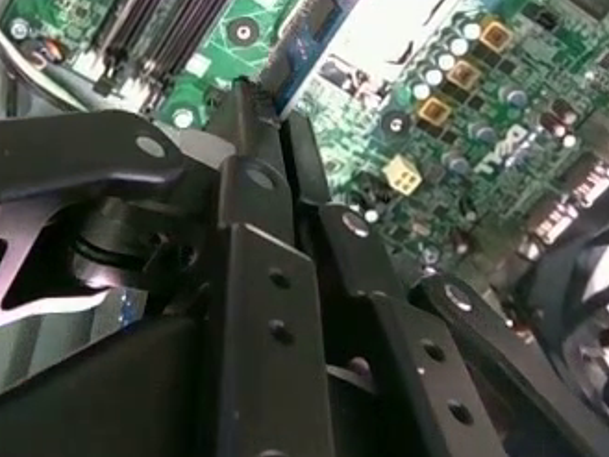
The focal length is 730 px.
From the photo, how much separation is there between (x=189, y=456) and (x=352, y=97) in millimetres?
240

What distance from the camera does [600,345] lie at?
0.856ft

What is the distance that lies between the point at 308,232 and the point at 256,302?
40 mm

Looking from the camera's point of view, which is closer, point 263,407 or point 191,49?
point 263,407

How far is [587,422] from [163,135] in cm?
7.5

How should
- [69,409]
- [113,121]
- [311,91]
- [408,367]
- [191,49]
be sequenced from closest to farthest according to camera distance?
[69,409] → [408,367] → [113,121] → [191,49] → [311,91]

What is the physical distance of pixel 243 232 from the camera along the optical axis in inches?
3.87

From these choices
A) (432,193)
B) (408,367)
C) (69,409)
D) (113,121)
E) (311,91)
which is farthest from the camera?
(432,193)

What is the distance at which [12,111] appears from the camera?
289 millimetres

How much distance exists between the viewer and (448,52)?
11.51 inches

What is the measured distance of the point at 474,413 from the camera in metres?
0.090

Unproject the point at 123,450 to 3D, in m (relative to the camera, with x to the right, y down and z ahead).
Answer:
(-0.017, 0.021, 0.069)

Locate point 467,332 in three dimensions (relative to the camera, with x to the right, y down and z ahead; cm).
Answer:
(2.4, 1.6, 11.7)

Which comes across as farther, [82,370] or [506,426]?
[506,426]

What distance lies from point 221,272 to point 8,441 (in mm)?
35

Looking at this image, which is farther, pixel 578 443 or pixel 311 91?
pixel 311 91

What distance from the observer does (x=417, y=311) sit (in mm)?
105

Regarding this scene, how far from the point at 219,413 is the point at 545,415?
5.6cm

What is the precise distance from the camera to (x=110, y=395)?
0.073m

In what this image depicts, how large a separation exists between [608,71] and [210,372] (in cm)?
27.6

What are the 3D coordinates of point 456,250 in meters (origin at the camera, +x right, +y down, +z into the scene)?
(0.068, 0.010, 0.348)

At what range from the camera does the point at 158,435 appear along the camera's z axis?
0.072 meters

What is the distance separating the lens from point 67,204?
3.82 inches
